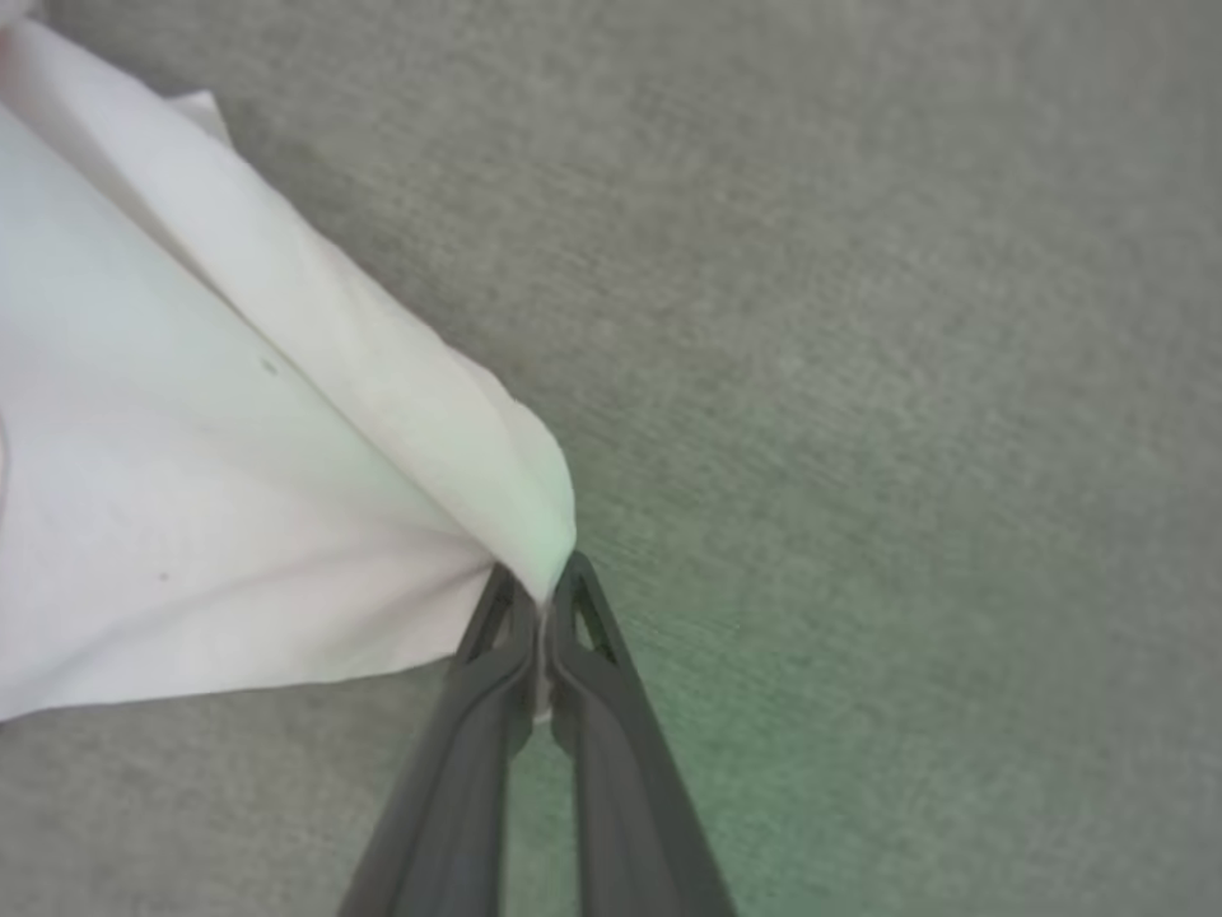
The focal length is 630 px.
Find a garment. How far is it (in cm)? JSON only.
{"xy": [205, 494], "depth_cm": 9.5}
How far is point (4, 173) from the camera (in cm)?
9.0
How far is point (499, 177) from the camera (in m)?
0.108
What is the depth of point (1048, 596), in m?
0.117
